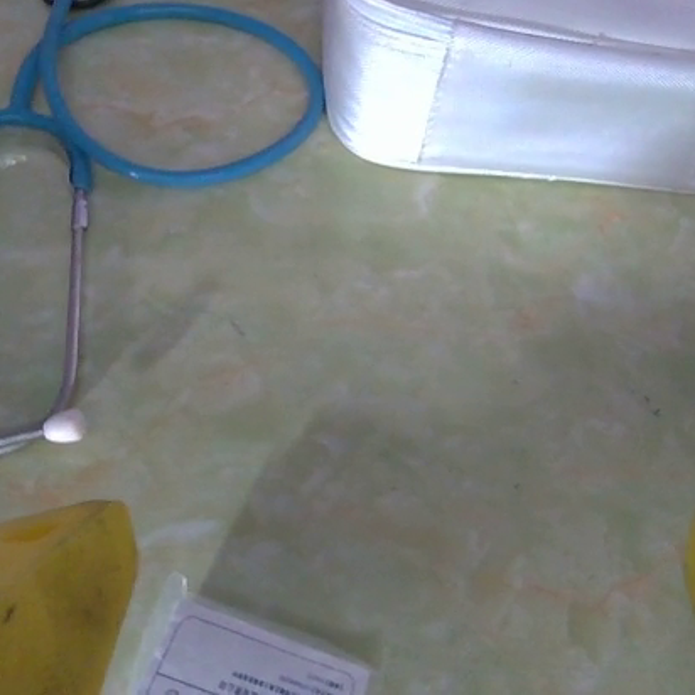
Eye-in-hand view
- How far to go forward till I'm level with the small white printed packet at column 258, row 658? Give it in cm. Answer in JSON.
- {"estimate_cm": 5.7}
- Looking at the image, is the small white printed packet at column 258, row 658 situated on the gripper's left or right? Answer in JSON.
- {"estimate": "left"}
